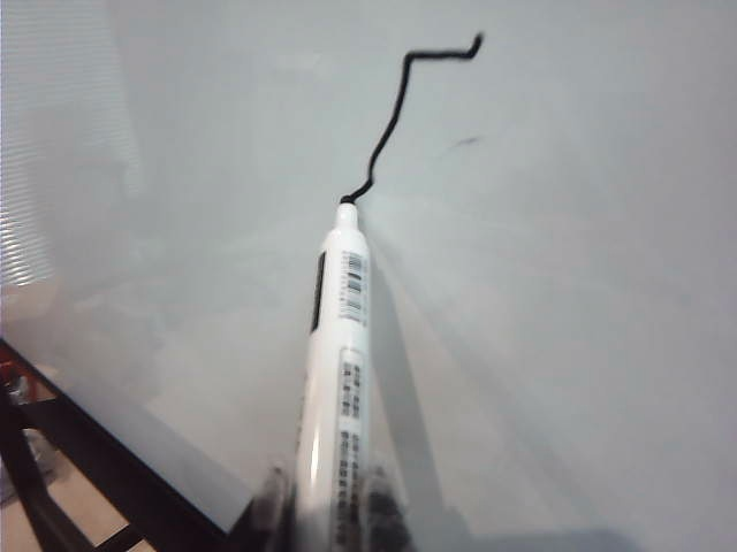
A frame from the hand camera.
Compute the depth of the surface at x=624, y=524 in camera coordinates. Give it in cm. Answer in JSON. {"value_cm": 15.2}
Where in the image do you see a pen, and how far from the camera (in cm)? Answer in JSON. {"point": [336, 368], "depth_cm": 11.6}
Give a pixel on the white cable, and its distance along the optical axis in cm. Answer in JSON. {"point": null, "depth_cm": null}
The surface at x=704, y=316 or the surface at x=504, y=186, farther from camera? Answer in JSON. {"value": "surface at x=504, y=186"}
Give a pixel on a whiteboard, and its distance along the optical axis in cm. Answer in JSON. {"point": [576, 289], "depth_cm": 13.8}
